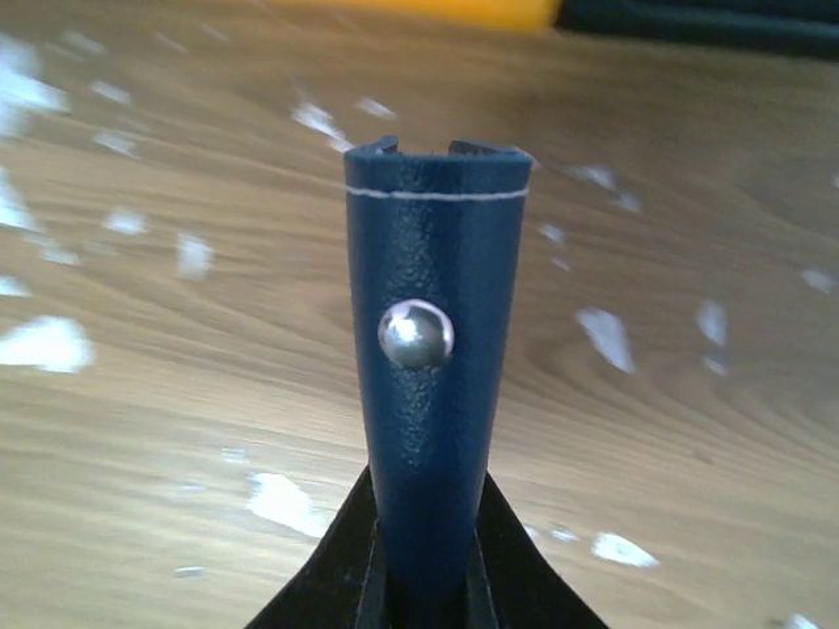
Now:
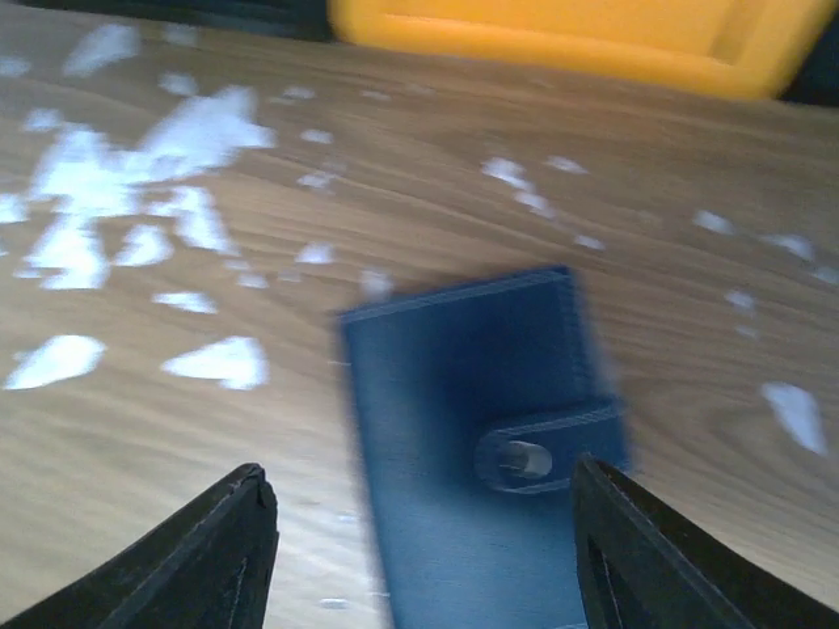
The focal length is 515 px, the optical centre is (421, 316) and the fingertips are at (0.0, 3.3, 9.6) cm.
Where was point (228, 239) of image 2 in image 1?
[27, 213]
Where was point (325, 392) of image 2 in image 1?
[151, 364]
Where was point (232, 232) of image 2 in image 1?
[29, 205]
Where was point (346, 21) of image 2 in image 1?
out of view
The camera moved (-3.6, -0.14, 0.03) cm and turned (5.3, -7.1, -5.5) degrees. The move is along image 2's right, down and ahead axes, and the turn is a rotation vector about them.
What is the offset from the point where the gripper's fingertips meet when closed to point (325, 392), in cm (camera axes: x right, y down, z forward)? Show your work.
In image 1: (151, 364)
Lens distortion: small
Corrected for the turn = (151, 364) rotated by (-5.3, 7.1, 5.5) degrees = (220, 386)
Parallax in x = 220 - 325 = -105 px
Pixels from centre = 220 - 421 = -201 px
Depth = (focal length × move right - pixels from centre × move ahead) / parallax = (515 × (-3.6) - (-201) × 0.03) / (-105) = (-1854 - (-6.03)) / (-105) = -1847.97 / (-105) = 17.6 cm
Right of the camera = (x - centre x) × depth / focal length = (325 - 421) × 17.6 / 515 = -3.3 cm
Down from the camera = (y - centre y) × depth / focal length = (392 - 316) × 17.6 / 515 = 2.6 cm
Offset = (right, down, depth) - fingertips = (-3.3, 2.6, 17.6) - (0.0, 3.3, 9.6) = (-3.3, -0.7, 8.0) cm
Between the fingers? no
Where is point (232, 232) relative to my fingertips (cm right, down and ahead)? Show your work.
In image 1: (29, 205)
Lens distortion: small
Corrected for the turn = (29, 205) rotated by (-5.3, 7.1, 5.5) degrees = (136, 230)
Parallax in x = 136 - 232 = -96 px
Pixels from centre = 136 - 421 = -285 px
Depth = (focal length × move right - pixels from centre × move ahead) / parallax = (515 × (-3.6) - (-285) × 0.03) / (-96) = (-1854 - (-8.55)) / (-96) = -1845.45 / (-96) = 19.2 cm
Right of the camera = (x - centre x) × depth / focal length = (232 - 421) × 19.2 / 515 = -7.0 cm
Down from the camera = (y - centre y) × depth / focal length = (232 - 316) × 19.2 / 515 = -3.1 cm
Offset = (right, down, depth) - fingertips = (-7.0, -3.1, 19.2) - (0.0, 3.3, 9.6) = (-7.0, -6.4, 9.6) cm
Between the fingers? no
